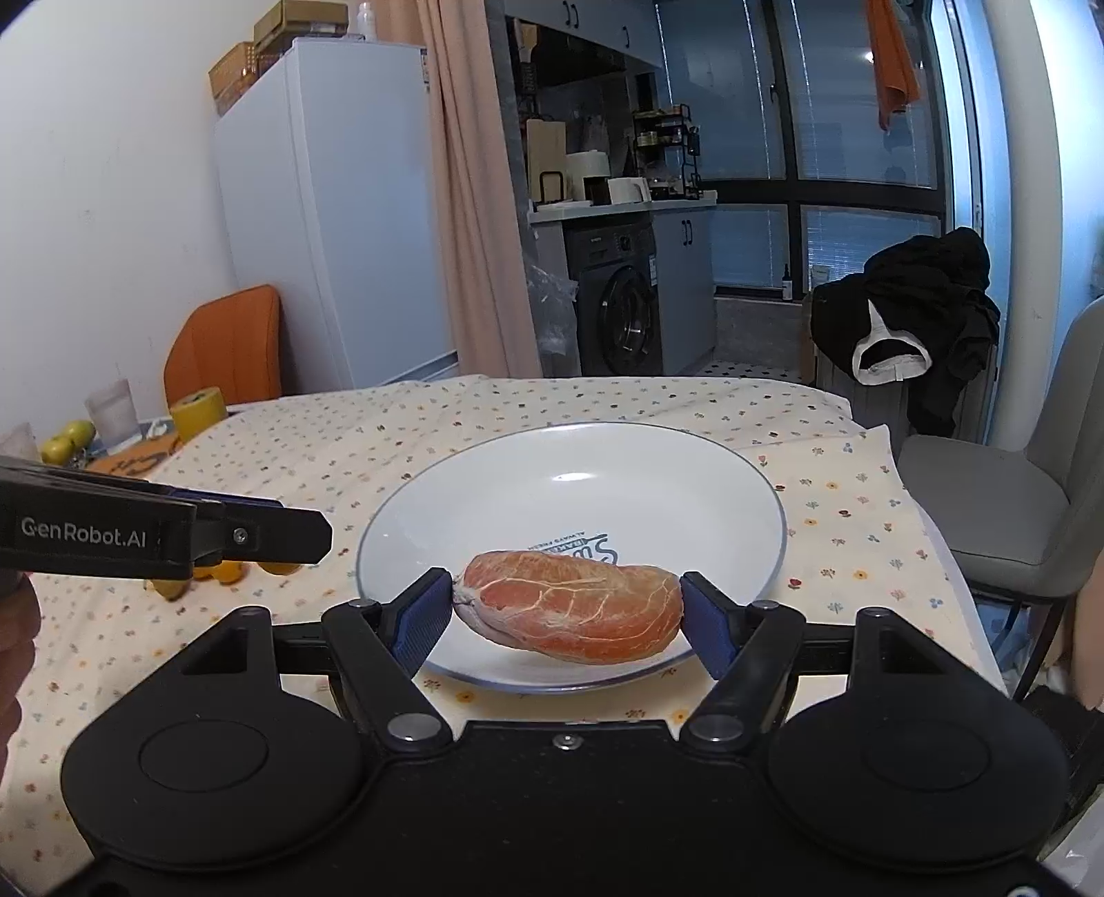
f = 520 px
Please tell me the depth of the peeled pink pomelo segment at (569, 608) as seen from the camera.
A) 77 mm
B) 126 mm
B
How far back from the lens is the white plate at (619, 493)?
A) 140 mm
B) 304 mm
B
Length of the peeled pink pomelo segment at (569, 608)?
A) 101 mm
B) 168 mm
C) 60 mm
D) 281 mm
C
